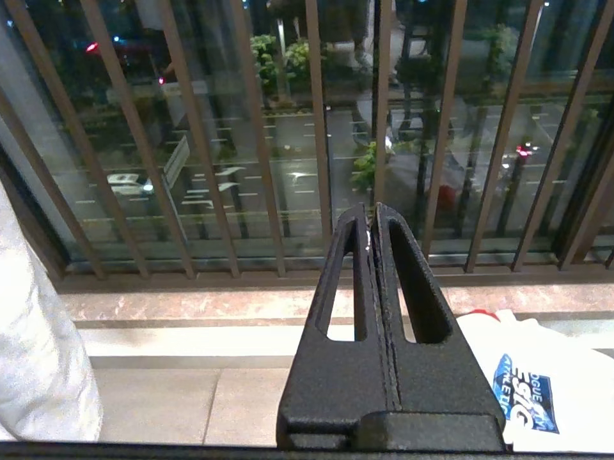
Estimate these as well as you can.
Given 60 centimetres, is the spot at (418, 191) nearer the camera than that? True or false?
False.
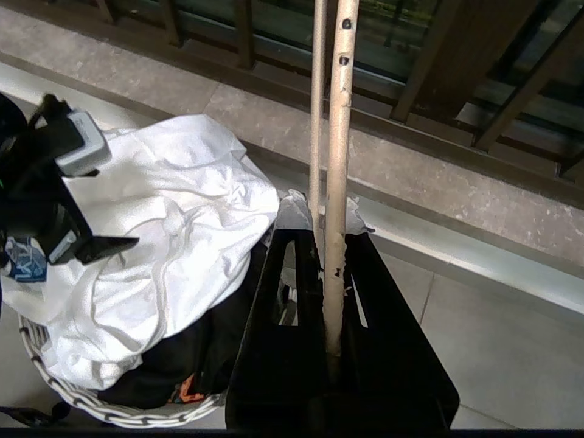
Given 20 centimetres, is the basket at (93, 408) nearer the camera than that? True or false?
False.
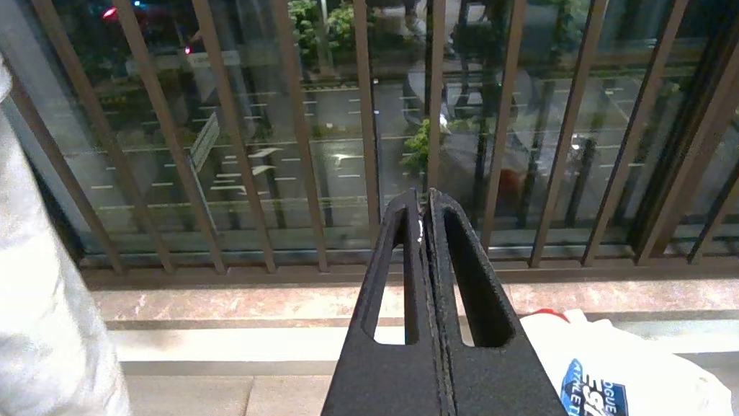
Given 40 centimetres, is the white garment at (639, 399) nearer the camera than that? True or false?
False.
